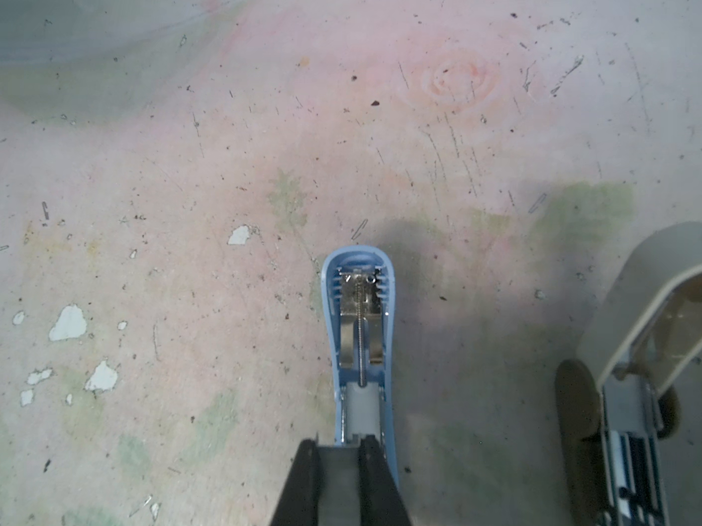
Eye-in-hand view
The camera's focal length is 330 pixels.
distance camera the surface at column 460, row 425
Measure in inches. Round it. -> 6 inches.
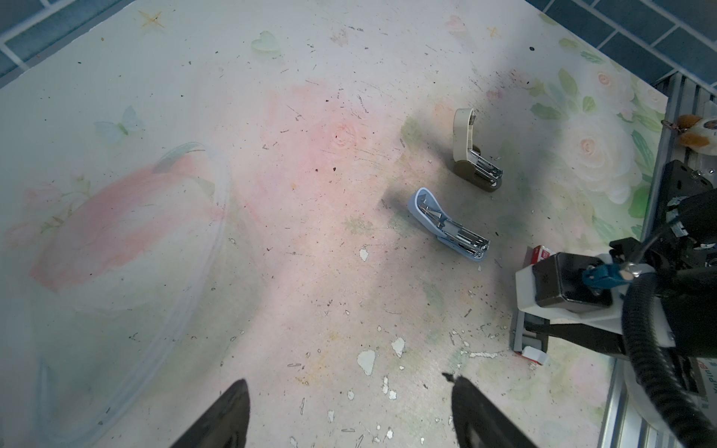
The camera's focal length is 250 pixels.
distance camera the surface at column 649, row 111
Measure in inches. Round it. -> 16 inches.
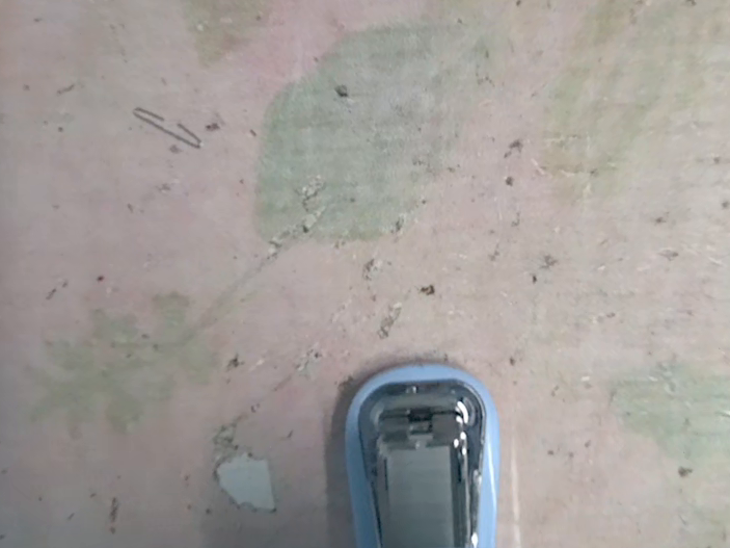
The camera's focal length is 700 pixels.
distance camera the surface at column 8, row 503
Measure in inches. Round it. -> 6 inches.
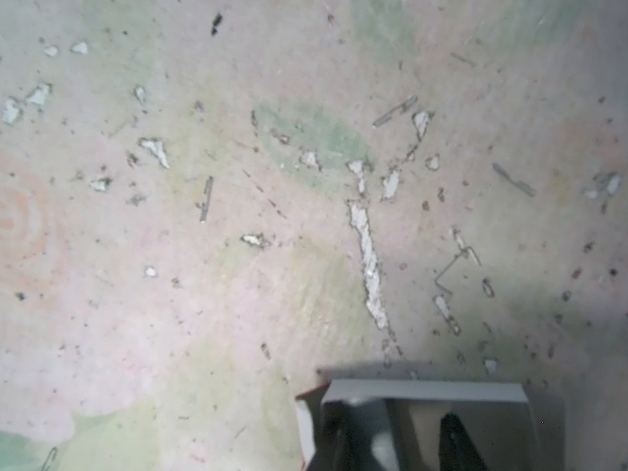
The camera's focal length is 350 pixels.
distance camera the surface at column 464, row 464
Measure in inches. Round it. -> 3 inches.
